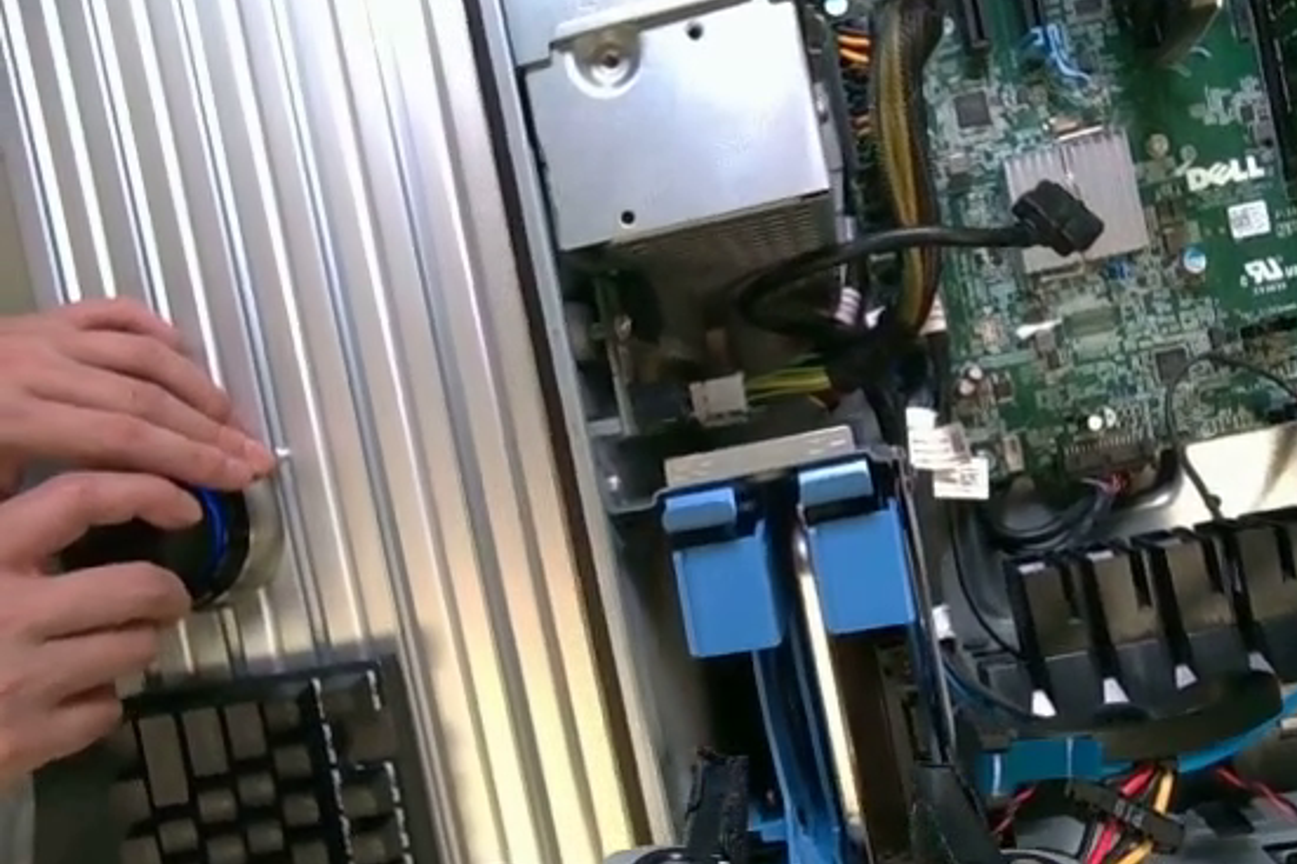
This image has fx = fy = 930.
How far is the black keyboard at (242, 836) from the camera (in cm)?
37.5
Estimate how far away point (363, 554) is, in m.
0.397
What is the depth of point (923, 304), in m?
0.276
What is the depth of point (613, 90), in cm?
20.8
